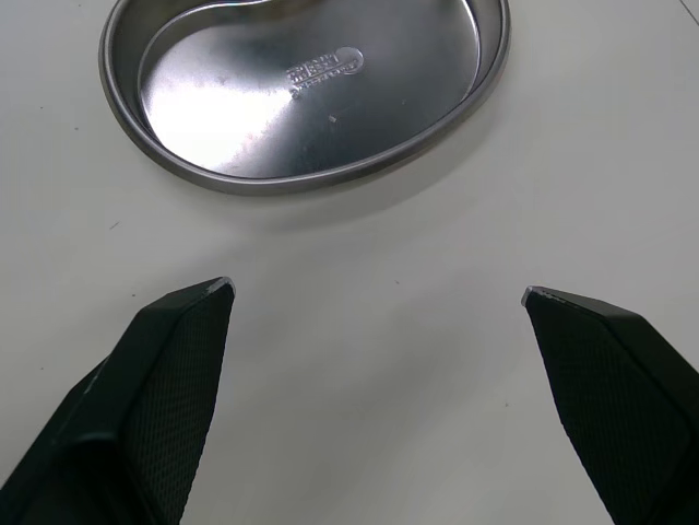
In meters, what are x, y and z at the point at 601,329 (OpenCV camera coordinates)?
(0.043, 0.011, 0.073)

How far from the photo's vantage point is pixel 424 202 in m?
0.19

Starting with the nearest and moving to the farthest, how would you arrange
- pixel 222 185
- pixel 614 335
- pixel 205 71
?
pixel 614 335, pixel 222 185, pixel 205 71

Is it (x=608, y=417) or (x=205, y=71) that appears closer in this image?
(x=608, y=417)

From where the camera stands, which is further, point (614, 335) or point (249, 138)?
point (249, 138)

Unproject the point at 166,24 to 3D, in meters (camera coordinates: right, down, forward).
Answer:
(-0.081, -0.106, 0.187)

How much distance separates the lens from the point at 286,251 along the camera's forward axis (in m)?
0.18

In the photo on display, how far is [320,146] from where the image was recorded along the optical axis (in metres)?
0.19

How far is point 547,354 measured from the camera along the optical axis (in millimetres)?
93

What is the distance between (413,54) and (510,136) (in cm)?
6.2

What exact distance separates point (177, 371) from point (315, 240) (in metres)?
0.12

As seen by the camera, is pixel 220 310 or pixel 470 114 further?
pixel 470 114

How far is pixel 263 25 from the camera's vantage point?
7.92 inches

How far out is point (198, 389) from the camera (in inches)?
3.01

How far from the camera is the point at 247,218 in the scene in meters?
0.18

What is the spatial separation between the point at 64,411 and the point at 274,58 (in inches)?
7.24

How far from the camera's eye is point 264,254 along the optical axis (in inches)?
7.10

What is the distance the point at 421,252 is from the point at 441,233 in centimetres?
1.3

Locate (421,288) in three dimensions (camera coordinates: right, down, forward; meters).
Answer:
(0.030, 0.010, 0.178)

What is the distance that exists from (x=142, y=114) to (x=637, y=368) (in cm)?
19.3

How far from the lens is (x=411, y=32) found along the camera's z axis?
20.8 centimetres

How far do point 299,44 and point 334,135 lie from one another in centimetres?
4.9

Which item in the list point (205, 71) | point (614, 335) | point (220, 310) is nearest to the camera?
point (614, 335)
